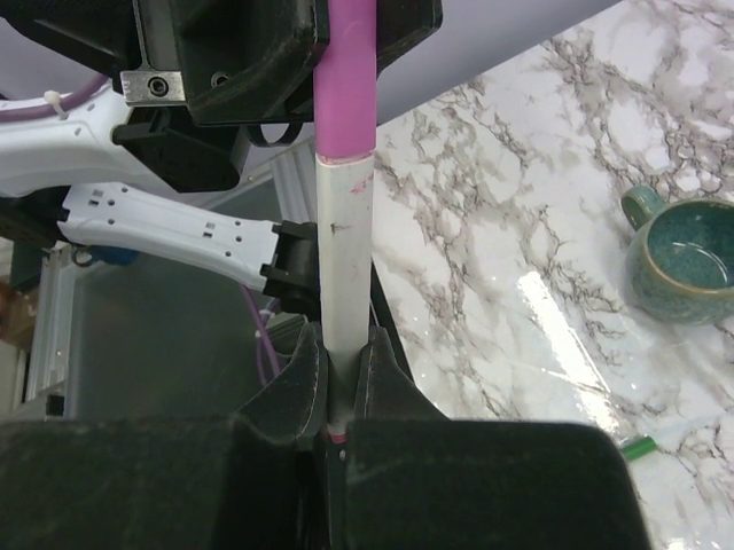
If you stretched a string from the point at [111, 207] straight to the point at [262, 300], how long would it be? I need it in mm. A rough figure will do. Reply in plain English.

Straight-line distance, the point at [111, 207] to the point at [262, 300]: 247 mm.

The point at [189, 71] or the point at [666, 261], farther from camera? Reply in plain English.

Of the two, the point at [189, 71] and the point at [666, 261], the farther is the point at [666, 261].

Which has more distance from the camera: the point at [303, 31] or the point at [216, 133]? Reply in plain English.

Comparing the point at [303, 31] and the point at [216, 133], the more distant object is the point at [216, 133].

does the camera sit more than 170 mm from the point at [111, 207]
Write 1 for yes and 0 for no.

1

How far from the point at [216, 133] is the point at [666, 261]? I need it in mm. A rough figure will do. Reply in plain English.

A straight line from the point at [666, 261] to the point at [216, 133] would be 436 mm long.

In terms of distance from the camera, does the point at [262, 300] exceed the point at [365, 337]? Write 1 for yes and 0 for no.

1

